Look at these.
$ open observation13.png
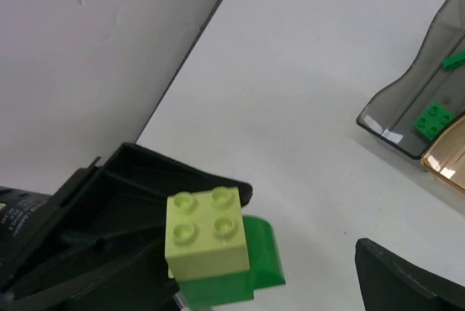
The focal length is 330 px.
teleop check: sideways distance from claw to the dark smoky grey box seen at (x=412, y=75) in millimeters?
159 to the right
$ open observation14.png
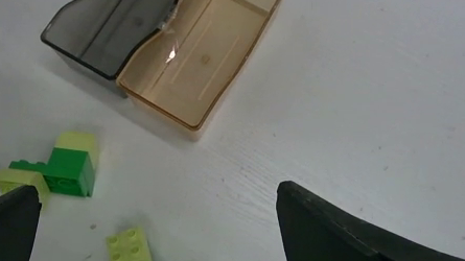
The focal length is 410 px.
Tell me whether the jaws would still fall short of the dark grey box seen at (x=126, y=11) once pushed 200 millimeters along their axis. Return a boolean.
True
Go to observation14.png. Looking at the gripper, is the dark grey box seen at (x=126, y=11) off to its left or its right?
left
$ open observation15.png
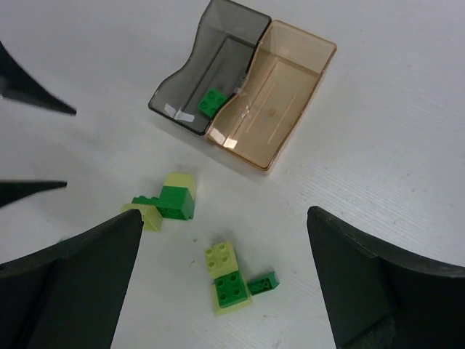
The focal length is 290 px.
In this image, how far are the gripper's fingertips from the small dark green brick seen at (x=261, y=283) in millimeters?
216
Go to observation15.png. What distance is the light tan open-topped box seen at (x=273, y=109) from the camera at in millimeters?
374
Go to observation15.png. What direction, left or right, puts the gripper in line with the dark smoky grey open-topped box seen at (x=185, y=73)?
left
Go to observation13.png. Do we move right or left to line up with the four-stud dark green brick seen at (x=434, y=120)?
right
